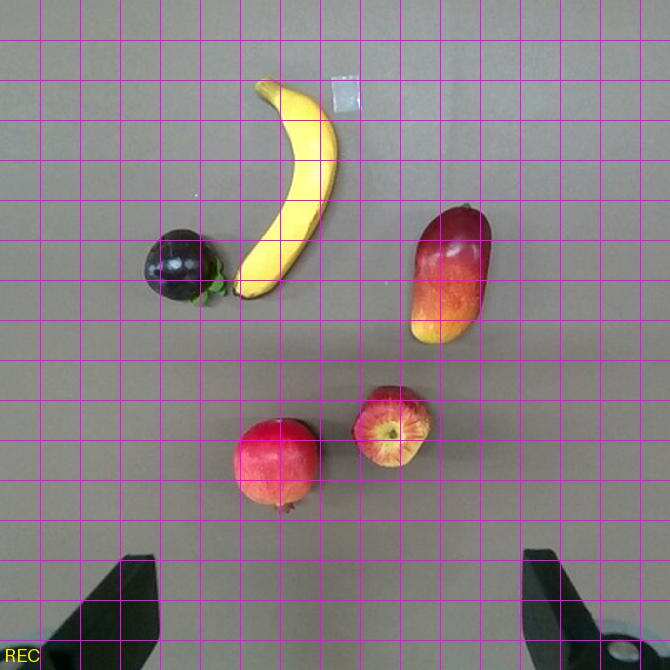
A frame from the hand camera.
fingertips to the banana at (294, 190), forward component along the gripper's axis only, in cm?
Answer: Approx. 37.9 cm.
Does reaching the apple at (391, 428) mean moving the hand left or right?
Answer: Right.
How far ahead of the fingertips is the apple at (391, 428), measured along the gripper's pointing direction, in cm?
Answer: Approx. 37.3 cm.
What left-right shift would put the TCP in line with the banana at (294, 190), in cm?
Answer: 6.6 cm to the left.
